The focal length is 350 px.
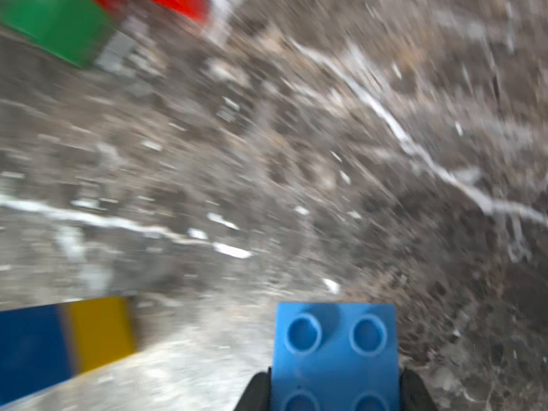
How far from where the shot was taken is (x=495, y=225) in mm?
165

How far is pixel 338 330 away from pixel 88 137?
8.24 inches

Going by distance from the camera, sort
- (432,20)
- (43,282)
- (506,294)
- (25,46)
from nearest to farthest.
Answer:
1. (506,294)
2. (432,20)
3. (43,282)
4. (25,46)

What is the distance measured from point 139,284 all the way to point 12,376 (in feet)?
0.231

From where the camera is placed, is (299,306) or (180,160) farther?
(180,160)

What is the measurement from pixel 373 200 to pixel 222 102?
106 millimetres

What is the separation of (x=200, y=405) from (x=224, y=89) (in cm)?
16.4

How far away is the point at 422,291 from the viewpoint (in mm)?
171

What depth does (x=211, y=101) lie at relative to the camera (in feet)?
0.717

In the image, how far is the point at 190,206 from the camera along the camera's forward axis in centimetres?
21.3

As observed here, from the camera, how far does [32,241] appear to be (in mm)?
238

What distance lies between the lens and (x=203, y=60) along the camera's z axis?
22.4 cm

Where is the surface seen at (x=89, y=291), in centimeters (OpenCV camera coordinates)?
(-10.3, 4.5, 22.3)

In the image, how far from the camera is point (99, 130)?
9.32 inches

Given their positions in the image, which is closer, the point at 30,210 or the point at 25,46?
the point at 30,210

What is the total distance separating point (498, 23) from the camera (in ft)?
0.578

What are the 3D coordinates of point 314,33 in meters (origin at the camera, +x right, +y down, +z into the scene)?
(0.026, -0.097, 0.206)

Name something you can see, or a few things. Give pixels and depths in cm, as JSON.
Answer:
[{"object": "light blue brick", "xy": [334, 350], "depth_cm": 8.7}]
